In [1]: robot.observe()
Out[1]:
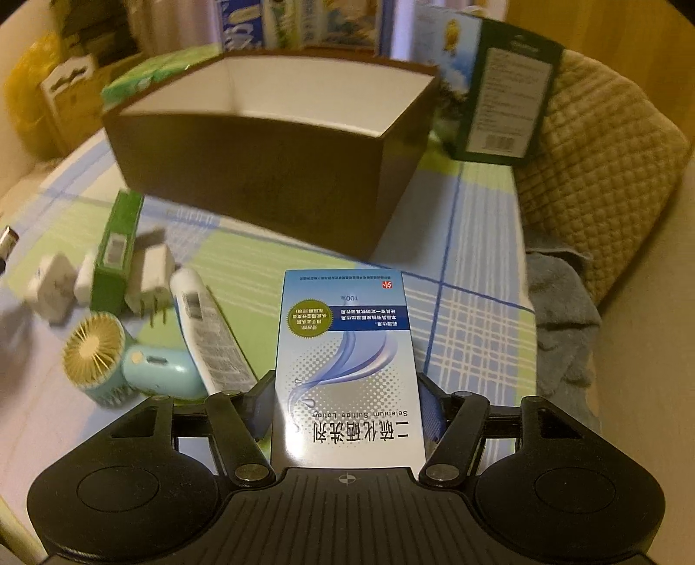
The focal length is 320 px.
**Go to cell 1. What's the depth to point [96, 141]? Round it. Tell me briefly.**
Approximately 0.46 metres.

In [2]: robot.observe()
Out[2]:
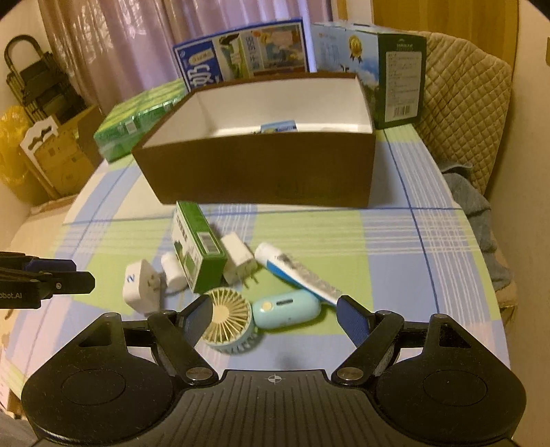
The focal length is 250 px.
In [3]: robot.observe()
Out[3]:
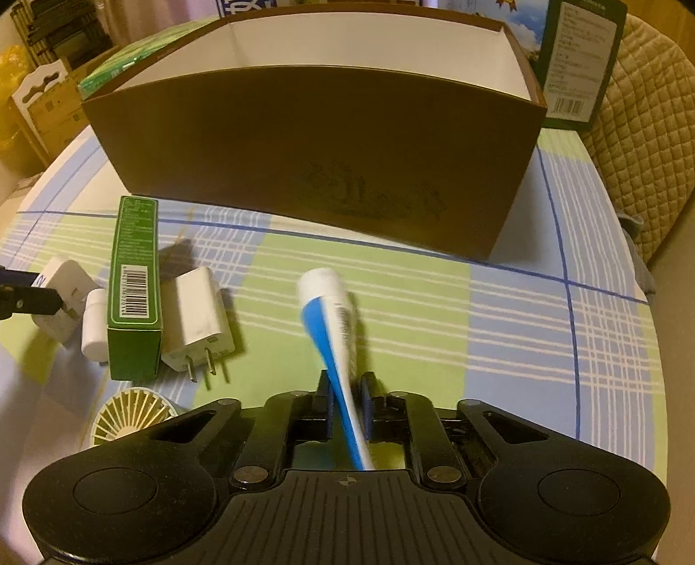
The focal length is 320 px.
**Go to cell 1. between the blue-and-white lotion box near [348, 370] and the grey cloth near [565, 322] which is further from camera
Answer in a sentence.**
The farther one is the grey cloth.

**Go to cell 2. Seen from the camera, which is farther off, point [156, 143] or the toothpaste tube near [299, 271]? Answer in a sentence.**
Point [156, 143] sits farther back.

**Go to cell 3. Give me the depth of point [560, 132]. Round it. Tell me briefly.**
0.31 metres, roughly.

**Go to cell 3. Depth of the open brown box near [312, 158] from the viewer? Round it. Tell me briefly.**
About 0.19 metres.

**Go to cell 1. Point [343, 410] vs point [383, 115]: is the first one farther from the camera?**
no

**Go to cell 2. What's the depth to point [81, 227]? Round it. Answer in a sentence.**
I'd estimate 0.44 metres.

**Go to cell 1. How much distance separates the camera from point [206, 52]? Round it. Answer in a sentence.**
It's roughly 0.49 metres from the lens.

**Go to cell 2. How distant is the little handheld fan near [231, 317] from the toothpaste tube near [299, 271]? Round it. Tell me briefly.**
0.08 metres or so.

